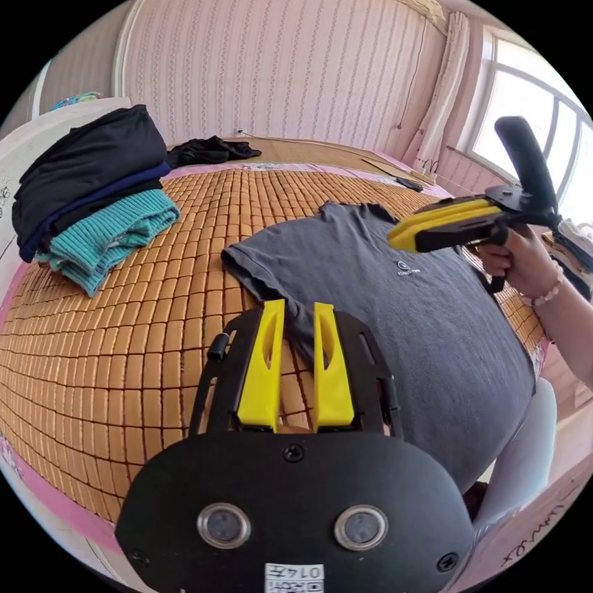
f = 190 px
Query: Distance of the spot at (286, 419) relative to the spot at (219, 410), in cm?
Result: 12.2 cm.
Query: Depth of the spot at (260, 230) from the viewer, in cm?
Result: 34.0 cm.
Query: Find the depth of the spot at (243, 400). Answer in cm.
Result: 6.5 cm.
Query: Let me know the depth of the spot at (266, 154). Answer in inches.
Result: 31.4 in.
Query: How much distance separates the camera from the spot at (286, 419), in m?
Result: 0.157 m.
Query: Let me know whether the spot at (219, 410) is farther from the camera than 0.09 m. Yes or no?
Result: No.
